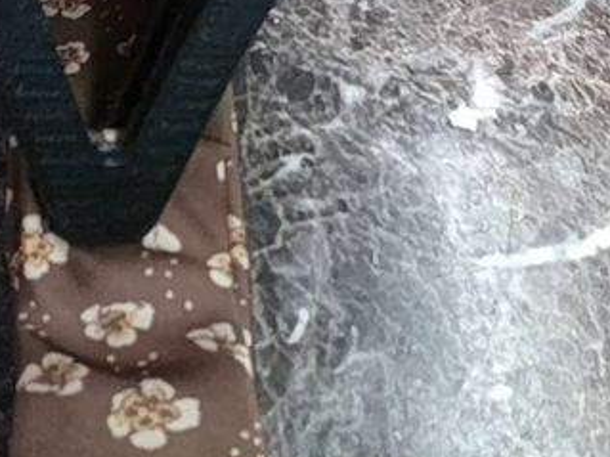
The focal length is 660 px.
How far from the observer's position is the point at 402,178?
0.421ft

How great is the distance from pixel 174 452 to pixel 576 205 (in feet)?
0.316

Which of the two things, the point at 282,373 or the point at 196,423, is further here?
the point at 282,373

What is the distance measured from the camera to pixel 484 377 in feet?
0.382

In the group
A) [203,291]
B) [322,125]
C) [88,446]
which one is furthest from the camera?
[322,125]

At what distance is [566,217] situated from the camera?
0.431 ft

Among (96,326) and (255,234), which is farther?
(255,234)

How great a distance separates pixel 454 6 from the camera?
14.7cm

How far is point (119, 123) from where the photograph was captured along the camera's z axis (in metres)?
0.103

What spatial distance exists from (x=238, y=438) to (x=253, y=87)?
0.241 ft

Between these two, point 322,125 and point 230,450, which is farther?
point 322,125

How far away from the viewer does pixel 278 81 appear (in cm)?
13.2

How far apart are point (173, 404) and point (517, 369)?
0.066 m

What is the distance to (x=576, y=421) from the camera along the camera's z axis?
11.6 cm

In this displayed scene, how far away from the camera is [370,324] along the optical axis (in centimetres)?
11.7

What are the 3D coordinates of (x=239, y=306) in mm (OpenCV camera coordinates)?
(-10, 12, 103)

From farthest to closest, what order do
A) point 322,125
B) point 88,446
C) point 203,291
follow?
point 322,125, point 203,291, point 88,446

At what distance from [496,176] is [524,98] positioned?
2.2cm

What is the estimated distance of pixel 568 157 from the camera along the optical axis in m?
0.137

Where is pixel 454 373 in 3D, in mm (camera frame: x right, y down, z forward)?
(27, 26, 116)

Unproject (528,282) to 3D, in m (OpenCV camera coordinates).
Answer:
(0.044, 0.011, 0.125)

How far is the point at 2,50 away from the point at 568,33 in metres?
0.131
